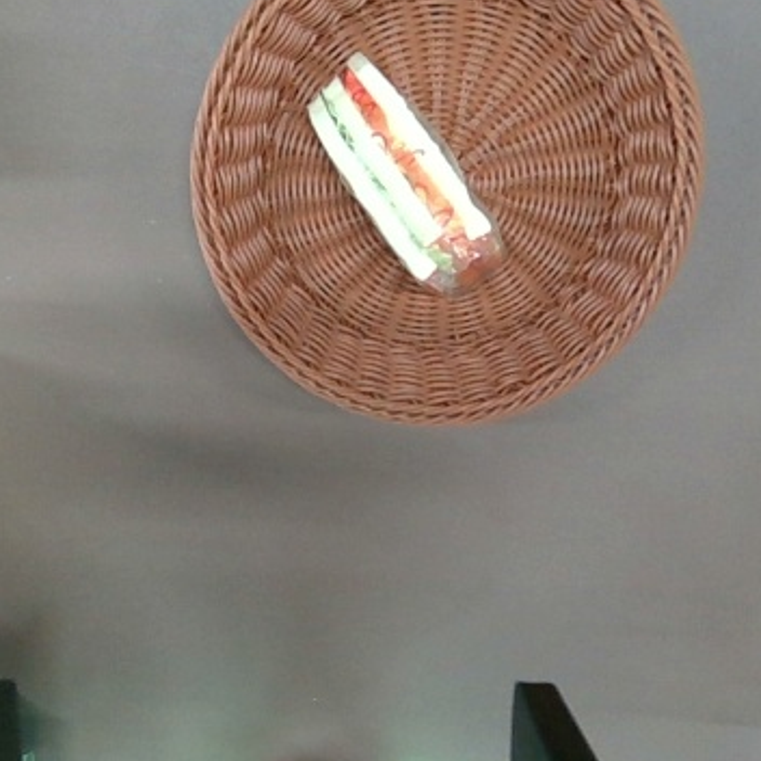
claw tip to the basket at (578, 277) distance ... 43.7 cm
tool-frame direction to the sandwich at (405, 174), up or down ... up
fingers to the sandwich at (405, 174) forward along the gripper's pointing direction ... 31.8 cm
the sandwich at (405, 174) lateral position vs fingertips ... 5.2 cm to the right
